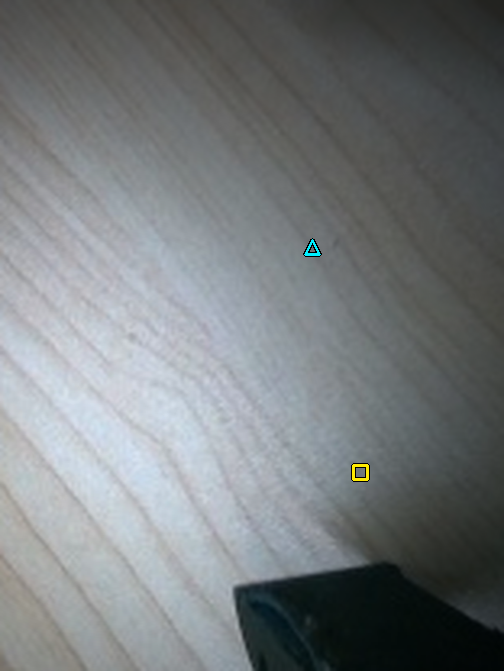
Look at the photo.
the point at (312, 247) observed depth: 101 millimetres
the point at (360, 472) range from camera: 99 millimetres
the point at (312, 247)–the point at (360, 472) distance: 33 millimetres
